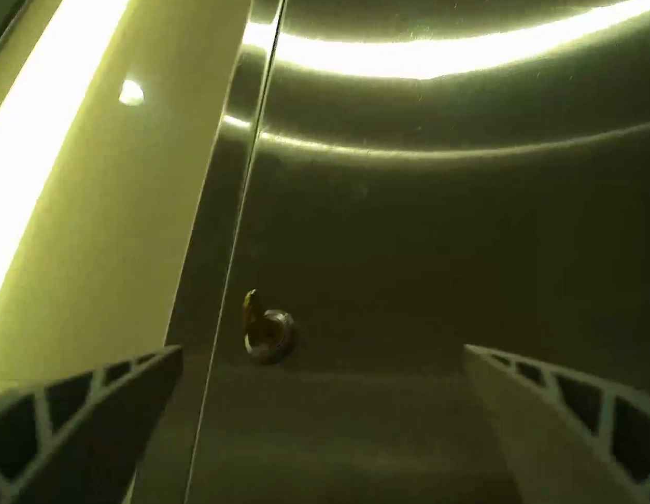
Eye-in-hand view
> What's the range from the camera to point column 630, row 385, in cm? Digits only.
17.5
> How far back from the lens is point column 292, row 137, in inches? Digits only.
10.6
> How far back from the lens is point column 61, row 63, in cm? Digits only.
36.1
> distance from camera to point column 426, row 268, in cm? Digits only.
21.5
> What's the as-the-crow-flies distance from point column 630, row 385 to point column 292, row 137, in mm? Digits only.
195
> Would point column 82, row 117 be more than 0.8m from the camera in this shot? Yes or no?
no
